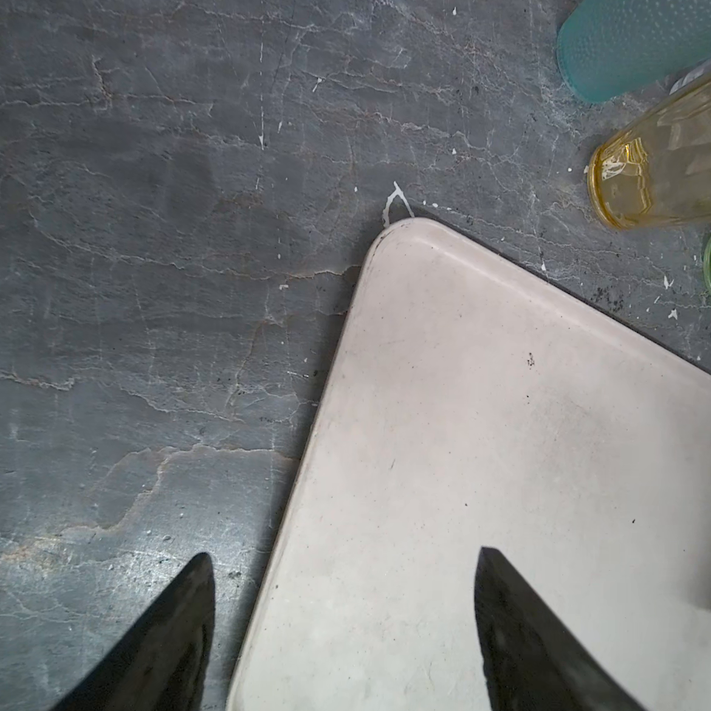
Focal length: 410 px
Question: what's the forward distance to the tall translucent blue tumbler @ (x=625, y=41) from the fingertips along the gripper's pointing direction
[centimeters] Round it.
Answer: 22 centimeters

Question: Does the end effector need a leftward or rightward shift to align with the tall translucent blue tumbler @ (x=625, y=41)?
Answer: Right

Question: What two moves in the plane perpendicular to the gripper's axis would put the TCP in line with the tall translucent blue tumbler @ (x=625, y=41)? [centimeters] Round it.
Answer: 17 centimeters to the right; 13 centimeters up

